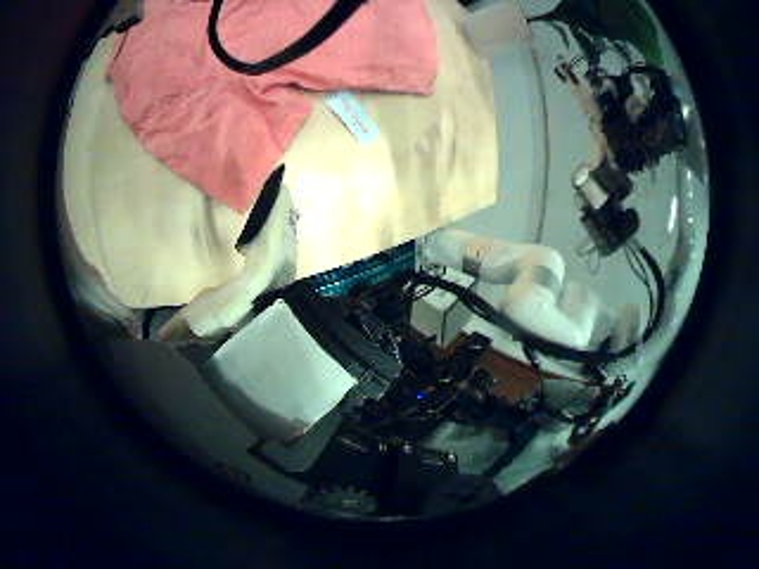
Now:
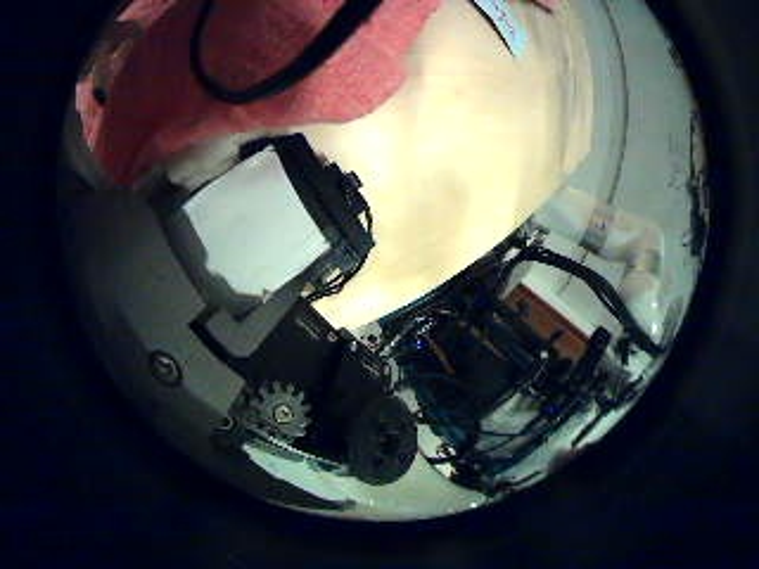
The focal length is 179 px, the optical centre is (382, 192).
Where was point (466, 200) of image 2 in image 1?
[322, 217]
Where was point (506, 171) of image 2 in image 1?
[353, 206]
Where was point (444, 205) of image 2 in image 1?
[308, 216]
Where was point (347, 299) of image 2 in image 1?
[256, 259]
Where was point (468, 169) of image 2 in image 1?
[321, 201]
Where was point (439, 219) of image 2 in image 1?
[305, 224]
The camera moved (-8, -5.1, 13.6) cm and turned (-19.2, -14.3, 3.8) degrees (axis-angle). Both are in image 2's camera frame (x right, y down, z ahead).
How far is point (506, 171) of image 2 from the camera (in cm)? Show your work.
In image 1: (353, 206)
Lens distortion: too large to triangulate
Depth by eye ≈ 13.0 cm
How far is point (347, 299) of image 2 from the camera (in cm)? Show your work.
In image 1: (256, 259)
Lens distortion: too large to triangulate
Depth by eye ≈ 10.8 cm
